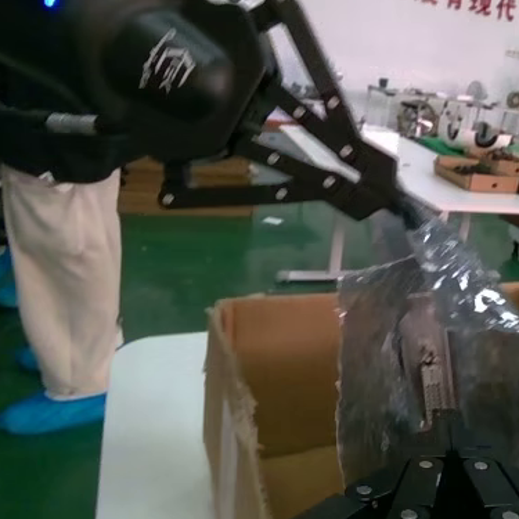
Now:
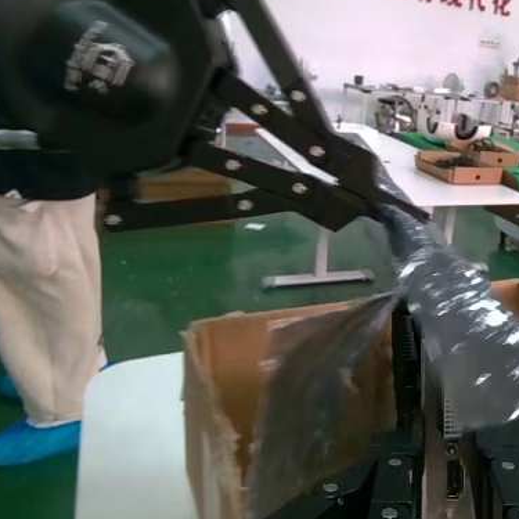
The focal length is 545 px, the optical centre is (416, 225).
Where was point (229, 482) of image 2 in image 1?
[247, 439]
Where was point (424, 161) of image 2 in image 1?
[442, 166]
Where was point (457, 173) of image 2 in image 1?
[474, 180]
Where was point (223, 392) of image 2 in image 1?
[243, 364]
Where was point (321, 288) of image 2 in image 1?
[334, 284]
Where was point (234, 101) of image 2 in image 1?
[280, 104]
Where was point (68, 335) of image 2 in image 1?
[90, 313]
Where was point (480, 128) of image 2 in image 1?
[500, 137]
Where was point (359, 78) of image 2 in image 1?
[383, 80]
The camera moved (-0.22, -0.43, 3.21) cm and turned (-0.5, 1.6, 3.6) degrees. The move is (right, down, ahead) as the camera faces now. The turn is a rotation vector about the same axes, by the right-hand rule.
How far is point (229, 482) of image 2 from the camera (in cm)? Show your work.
Match in image 1: (247, 439)
Lens distortion: small
Without the rotation = (247, 439) rotated by (0.5, -1.6, -3.6) degrees = (245, 446)
Parallax in y = 446 − 482 = -36 px
Pixels from centre = 446 − 225 = 221 px
Depth = (focal length × move down − pixels from centre × move ahead) / parallax = (545 × (-0.43) − 221 × 3.21) / (-36) = (-234.35 − 709.41) / (-36) = -943.76 / (-36) = 26.2 cm
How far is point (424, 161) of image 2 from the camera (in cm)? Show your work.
Match in image 1: (442, 166)
Lens distortion: small
Without the rotation = (442, 166) rotated by (0.5, -1.6, -3.6) degrees = (423, 160)
Parallax in x = 423 − 424 = -1 px, too small to triangulate
Depth ≈ 174.7 cm
